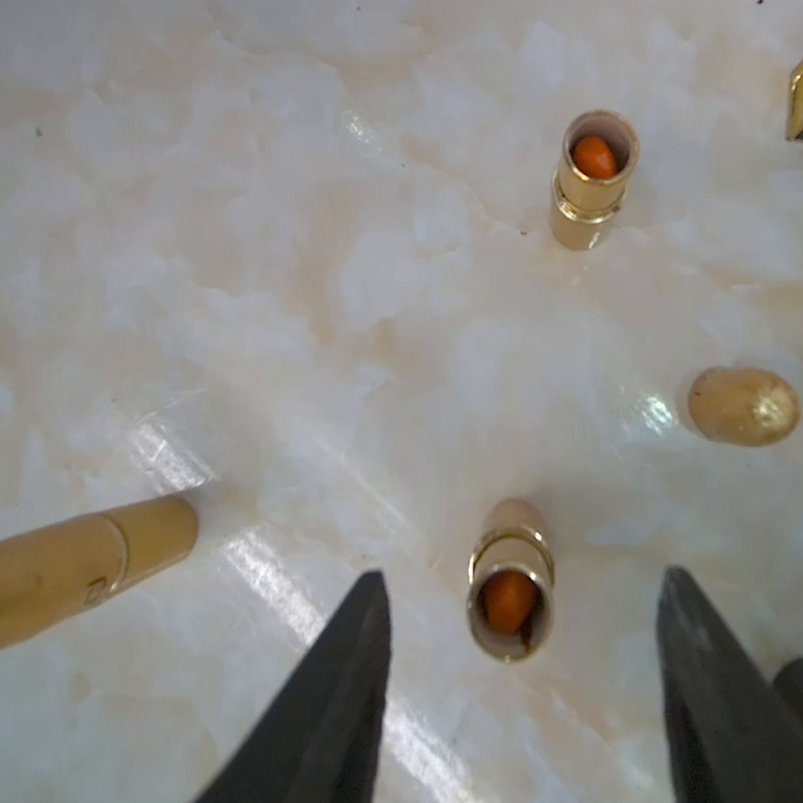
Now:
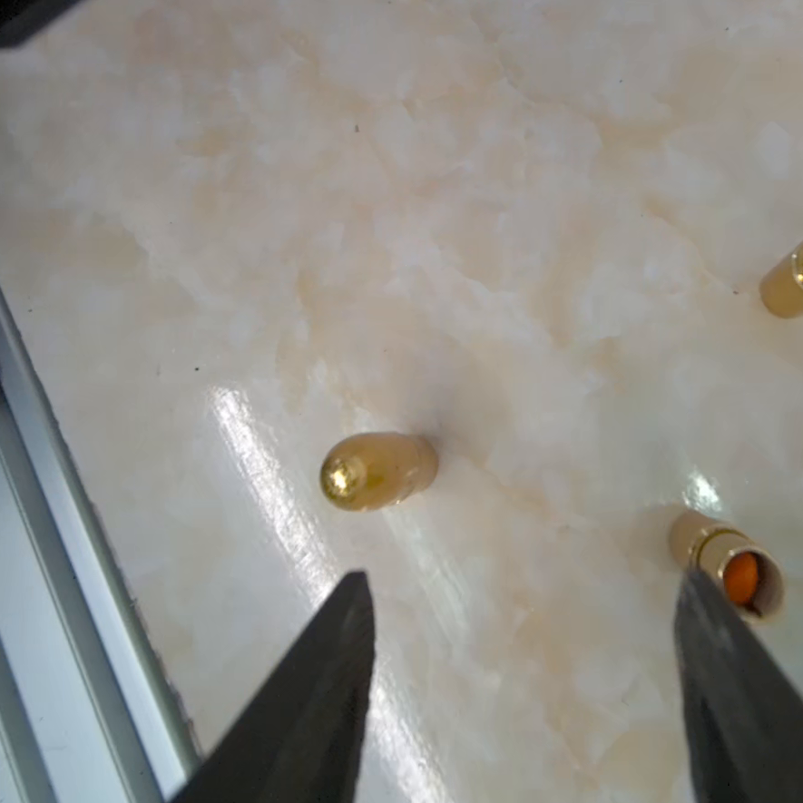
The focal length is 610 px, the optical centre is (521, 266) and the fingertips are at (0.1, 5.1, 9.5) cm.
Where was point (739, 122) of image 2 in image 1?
[503, 30]
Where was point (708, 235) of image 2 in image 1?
[483, 172]
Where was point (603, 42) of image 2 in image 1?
out of view
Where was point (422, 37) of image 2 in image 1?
[106, 1]
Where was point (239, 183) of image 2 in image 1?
out of view
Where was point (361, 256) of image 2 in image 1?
[66, 290]
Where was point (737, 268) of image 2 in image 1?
[520, 203]
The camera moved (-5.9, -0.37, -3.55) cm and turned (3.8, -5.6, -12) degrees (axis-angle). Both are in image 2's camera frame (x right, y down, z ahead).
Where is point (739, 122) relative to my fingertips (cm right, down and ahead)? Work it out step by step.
In image 1: (503, 30)
Lens distortion: small
With the camera's turn undone = (503, 30) rotated by (-3.8, 5.6, 12) degrees = (607, 82)
Disparity in x = 607 - 739 = -132 px
Pixels from centre = 607 - 521 = 86 px
Depth = (focal length · move right - pixels from centre · move ahead) / disparity = (610 · (-5.9) - 86 · (-3.55)) / (-132) = (-3599 - (-305.3)) / (-132) = -3293.7 / (-132) = 25.0 cm
Right of the camera ≈ 9.0 cm
Down from the camera ≈ -5.5 cm
From the fingertips = (right, down, depth) - fingertips = (9.0, -5.5, 25.0) - (0.1, 5.1, 9.5) = (8.9, -10.6, 15.5) cm
Between the fingers? no
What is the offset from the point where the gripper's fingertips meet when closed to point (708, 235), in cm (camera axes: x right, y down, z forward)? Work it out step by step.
In image 1: (483, 172)
Lens distortion: small
With the camera's turn undone = (483, 172) rotated by (-3.8, 5.6, 12) degrees = (558, 213)
Disparity in x = 558 - 708 = -150 px
Pixels from centre = 558 - 521 = 37 px
Depth = (focal length · move right - pixels from centre · move ahead) / disparity = (610 · (-5.9) - 37 · (-3.55)) / (-150) = (-3599 - (-131.35)) / (-150) = -3467.65 / (-150) = 23.1 cm
Right of the camera = (x - centre x) · depth / focal length = (708 - 521) · 23.1 / 610 = 7.1 cm
Down from the camera = (y - centre y) · depth / focal length = (235 - 266) · 23.1 / 610 = -1.2 cm
From the fingertips = (right, down, depth) - fingertips = (7.1, -1.2, 23.1) - (0.1, 5.1, 9.5) = (7.0, -6.3, 13.6) cm
Between the fingers? no
